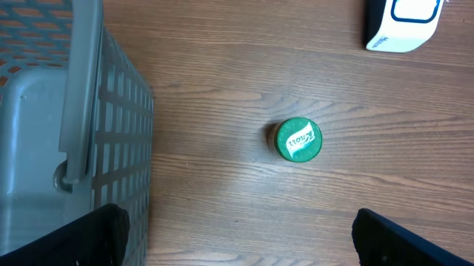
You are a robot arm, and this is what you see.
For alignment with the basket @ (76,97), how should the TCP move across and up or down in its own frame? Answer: Left by 99 millimetres and up by 27 millimetres.
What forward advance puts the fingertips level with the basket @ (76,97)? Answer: 72 millimetres.
